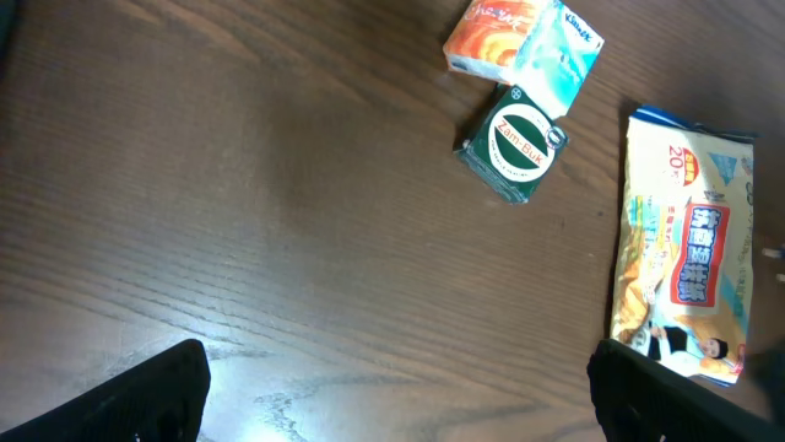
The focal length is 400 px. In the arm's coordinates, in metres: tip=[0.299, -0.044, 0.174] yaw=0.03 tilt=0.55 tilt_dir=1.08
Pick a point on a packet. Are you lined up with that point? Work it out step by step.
Packet: at (510, 151)
Going straight down, the gripper lands at: (314, 275)
Gap right in the image: about 0.134 m
Gap up in the image: about 0.089 m
Image right, in the arm's axes = (cos(yaw), sin(yaw)) = (cos(0.03), sin(0.03)) = (1.000, 0.030)
Image up, in the arm's axes = (-sin(yaw), cos(yaw)) = (-0.030, 1.000)
Move = gap right * image right + gap up * image up = 0.134 * (1.000, 0.030) + 0.089 * (-0.030, 1.000) = (0.131, 0.093) m
New position = tip + move = (0.299, -0.044) + (0.131, 0.093) = (0.430, 0.049) m
Length of the move = sqrt(0.131^2 + 0.093^2) = 0.161 m
Lined up (within 0.02 m)? 0.161 >= 0.02, so no
